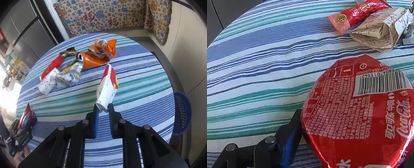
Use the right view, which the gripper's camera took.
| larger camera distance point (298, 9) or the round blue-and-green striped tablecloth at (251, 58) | point (298, 9) |
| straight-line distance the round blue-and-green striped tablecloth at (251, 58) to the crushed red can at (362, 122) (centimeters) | 16.9 |
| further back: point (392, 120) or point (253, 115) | point (253, 115) |
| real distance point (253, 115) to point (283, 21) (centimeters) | 17.7 |
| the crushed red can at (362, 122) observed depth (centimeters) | 7.3 |
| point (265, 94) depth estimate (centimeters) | 14.7 |
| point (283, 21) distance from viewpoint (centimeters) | 23.6 |
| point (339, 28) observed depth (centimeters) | 18.5 |
